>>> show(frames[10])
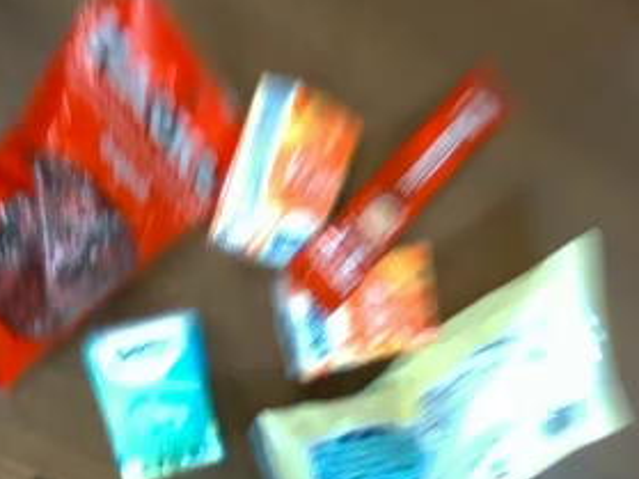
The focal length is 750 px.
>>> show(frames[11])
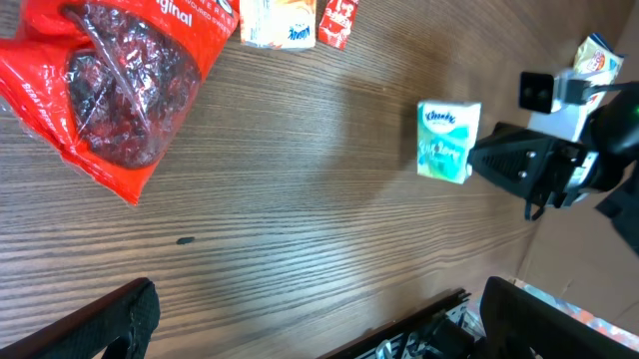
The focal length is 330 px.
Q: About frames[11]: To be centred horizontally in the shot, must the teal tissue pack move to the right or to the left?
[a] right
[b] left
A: [b] left
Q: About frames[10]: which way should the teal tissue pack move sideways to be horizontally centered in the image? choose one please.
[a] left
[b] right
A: [b] right
